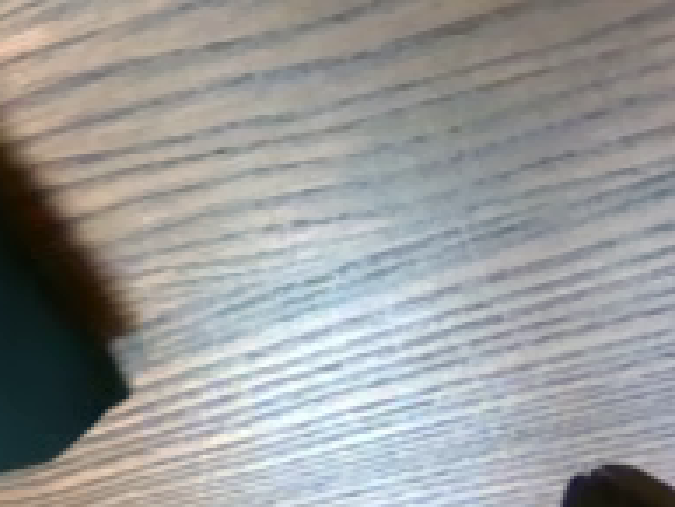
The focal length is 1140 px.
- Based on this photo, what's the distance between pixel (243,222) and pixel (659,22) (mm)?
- About 88 mm apart.
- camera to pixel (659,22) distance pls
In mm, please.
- Around 225 mm.
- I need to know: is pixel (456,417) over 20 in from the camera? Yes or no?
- No
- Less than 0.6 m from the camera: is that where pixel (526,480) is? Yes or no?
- Yes
